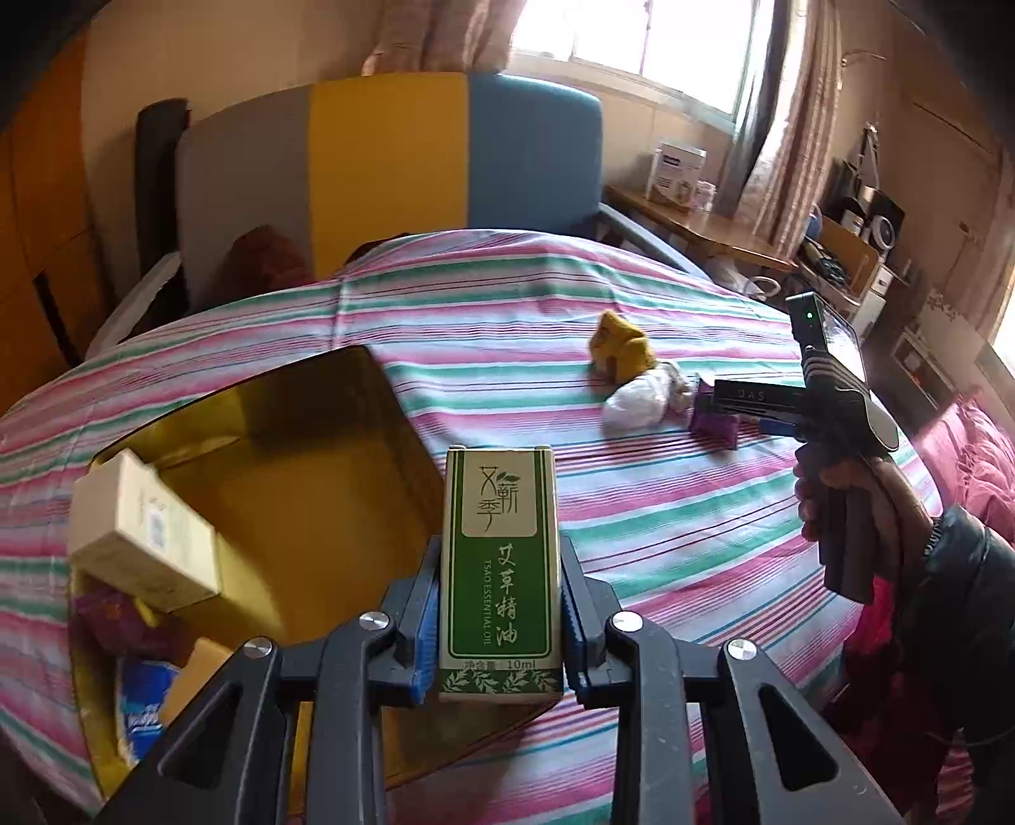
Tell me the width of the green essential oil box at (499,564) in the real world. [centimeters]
Probably around 3.0 cm.
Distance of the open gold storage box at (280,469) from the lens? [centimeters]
About 26.4 cm.
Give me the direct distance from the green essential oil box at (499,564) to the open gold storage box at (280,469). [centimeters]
approx 23.8 cm
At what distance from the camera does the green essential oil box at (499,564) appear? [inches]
I'd say 3.7 in.
